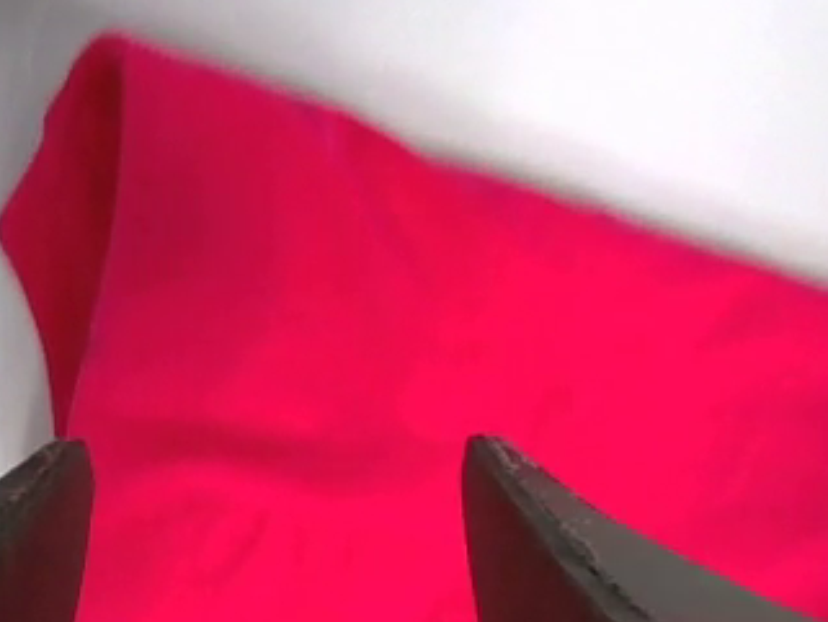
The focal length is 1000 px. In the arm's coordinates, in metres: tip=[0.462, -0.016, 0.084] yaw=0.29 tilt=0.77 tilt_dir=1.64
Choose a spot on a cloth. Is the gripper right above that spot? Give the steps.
Cloth: pixel (285, 305)
Where the gripper would land: (211, 389)
Offset right in the image ≈ 0.016 m
Offset up in the image ≈ 0.017 m
Image right, in the arm's axes = (cos(yaw), sin(yaw)) = (cos(0.29), sin(0.29)) = (0.958, 0.286)
Image up, in the arm's axes = (-sin(yaw), cos(yaw)) = (-0.286, 0.958)
Move = offset right · image right + offset up · image up = 0.016 · (0.958, 0.286) + 0.017 · (-0.286, 0.958) = (0.010, 0.021) m
Goal = tip + move = (0.462, -0.016) + (0.010, 0.021) = (0.472, 0.005) m
Distance to move = √(0.010² + 0.021²) = 0.023 m
Lined up (within 0.02 m)? 0.023 ≥ 0.02, so no
